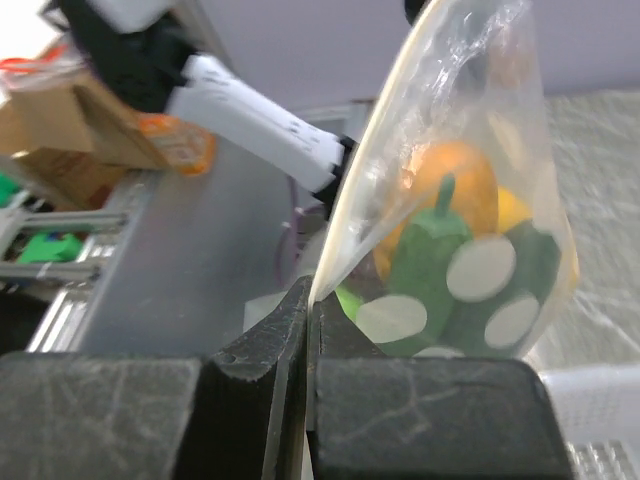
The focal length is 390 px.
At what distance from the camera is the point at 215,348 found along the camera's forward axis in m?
0.560

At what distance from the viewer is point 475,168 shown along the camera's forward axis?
0.169 m

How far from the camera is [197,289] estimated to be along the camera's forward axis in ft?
2.064

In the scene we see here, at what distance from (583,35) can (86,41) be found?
0.670 meters

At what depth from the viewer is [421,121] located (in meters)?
0.149

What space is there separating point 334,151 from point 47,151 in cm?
108.2

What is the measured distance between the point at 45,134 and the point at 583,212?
3.021 ft

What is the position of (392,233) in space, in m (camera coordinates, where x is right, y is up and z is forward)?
(0.025, 0.002, 0.154)

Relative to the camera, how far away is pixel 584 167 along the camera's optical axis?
0.561 metres

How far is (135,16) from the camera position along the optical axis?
330 mm

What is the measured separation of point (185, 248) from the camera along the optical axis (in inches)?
27.08

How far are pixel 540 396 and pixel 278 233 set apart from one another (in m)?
0.621

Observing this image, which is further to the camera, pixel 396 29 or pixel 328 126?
pixel 328 126

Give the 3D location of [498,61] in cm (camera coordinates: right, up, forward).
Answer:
(7.1, 7.3, 16.2)

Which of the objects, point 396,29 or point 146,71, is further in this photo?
point 396,29

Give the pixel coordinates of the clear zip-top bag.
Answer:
[470, 131]

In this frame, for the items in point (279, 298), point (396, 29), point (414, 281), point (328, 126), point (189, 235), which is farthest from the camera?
point (328, 126)

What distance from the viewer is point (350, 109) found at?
2.511 ft
